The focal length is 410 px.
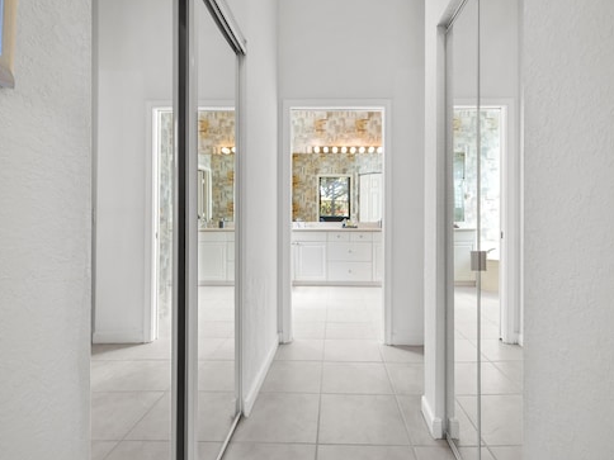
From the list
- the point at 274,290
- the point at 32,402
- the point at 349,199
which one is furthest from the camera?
the point at 349,199

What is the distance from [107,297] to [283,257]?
2.70 meters

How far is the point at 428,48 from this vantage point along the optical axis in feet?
7.54

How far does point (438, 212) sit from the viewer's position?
2155 millimetres

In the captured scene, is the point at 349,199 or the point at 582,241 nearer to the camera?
the point at 582,241

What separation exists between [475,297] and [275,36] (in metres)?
2.83

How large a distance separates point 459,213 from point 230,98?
1304mm

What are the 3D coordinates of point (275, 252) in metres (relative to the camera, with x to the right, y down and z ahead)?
(-0.26, 0.19, 3.58)

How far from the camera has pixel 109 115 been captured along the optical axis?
99 cm

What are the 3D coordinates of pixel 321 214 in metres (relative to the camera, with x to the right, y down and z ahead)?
(0.27, -0.28, 7.39)

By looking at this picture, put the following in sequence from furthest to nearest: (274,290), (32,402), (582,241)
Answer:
(274,290), (582,241), (32,402)

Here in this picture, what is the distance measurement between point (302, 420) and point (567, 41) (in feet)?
7.29

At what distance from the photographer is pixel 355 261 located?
636 centimetres

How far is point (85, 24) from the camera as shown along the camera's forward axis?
804 mm

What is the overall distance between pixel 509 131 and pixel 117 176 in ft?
3.93

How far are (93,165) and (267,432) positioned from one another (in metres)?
1.82

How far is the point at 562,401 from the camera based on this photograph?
0.92 metres

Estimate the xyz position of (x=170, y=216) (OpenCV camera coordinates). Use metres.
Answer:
(-0.47, -0.05, 1.47)

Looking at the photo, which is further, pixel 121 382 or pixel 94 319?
pixel 121 382

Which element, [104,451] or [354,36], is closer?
[104,451]

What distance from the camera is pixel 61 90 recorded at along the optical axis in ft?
2.42

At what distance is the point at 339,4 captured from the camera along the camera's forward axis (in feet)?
11.9

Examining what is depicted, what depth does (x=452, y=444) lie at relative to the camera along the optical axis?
208 cm
